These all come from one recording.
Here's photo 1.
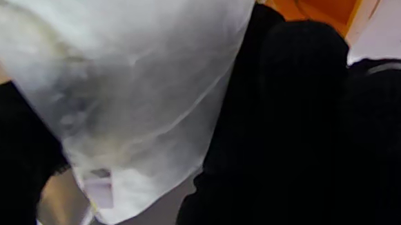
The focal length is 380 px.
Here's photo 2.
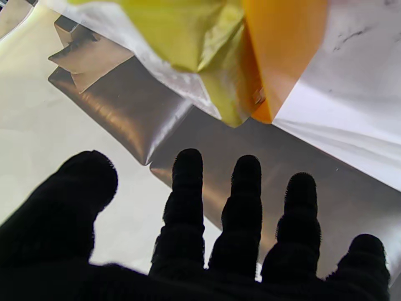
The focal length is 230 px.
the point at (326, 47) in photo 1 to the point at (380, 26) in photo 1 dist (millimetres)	97
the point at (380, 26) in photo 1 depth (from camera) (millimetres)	172
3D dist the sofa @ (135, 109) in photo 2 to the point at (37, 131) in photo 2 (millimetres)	244
